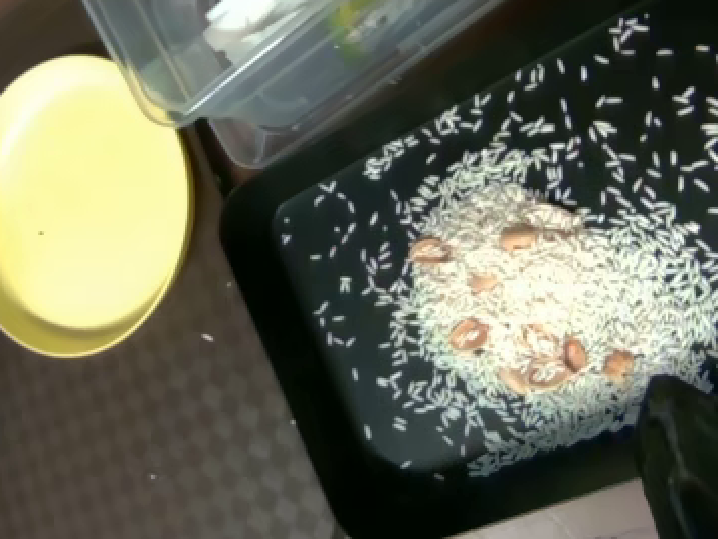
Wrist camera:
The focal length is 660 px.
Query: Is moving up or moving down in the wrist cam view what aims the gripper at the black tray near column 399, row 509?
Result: Down
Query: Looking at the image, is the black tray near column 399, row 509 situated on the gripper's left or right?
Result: Right
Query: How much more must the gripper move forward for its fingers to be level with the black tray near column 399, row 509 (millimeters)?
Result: About 154 millimeters
